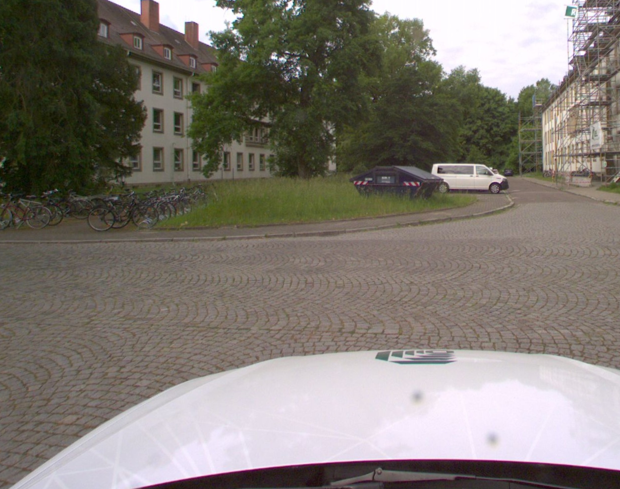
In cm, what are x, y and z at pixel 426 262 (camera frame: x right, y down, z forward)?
(189, 29, 756)

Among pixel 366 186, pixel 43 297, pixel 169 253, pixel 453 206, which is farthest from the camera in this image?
pixel 366 186

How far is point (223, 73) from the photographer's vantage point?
34028mm

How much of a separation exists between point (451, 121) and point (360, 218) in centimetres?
4462

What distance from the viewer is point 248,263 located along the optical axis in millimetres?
8698

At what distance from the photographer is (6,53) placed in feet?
68.7

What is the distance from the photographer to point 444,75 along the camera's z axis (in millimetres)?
52167

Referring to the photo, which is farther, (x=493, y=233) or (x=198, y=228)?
(x=198, y=228)

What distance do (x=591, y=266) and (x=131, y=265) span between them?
7.56 metres

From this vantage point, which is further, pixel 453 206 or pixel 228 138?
pixel 228 138

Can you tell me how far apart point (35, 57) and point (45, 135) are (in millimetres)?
3138

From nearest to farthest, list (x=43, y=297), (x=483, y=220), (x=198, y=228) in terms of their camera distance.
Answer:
(x=43, y=297) < (x=483, y=220) < (x=198, y=228)

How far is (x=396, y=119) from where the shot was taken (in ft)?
157

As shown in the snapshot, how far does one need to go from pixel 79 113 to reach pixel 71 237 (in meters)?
11.1

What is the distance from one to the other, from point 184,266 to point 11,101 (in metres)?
17.1

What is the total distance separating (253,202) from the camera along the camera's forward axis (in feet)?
53.7

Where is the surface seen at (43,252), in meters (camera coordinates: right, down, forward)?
(-5.51, 0.04, 11.87)

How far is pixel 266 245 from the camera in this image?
10668mm

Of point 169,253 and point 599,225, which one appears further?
point 599,225

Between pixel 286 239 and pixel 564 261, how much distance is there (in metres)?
6.75

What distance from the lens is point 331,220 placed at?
50.4ft

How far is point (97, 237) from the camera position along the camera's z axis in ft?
47.3

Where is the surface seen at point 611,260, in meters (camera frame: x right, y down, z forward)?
(4.72, 0.30, 6.89)
